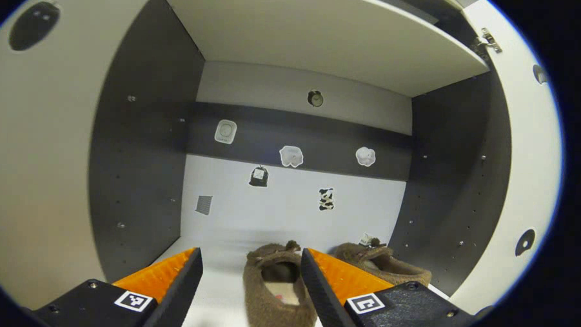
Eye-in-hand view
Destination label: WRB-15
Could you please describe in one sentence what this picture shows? The picture shows the inside of an open cabinet with a pair of brown shoes at the bottom, small patches on its back wall, and a black and orange gripper reaching in.
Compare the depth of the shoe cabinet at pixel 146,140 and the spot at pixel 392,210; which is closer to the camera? The shoe cabinet at pixel 146,140
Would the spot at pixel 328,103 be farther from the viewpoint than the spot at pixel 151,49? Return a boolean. True
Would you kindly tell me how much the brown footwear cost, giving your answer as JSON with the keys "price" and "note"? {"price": null, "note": "I'm sorry, but the price can't be told from the photo."}
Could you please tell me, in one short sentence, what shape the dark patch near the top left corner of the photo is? It is roughly oval.
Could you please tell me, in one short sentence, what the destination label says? The destination label says WRB-15.
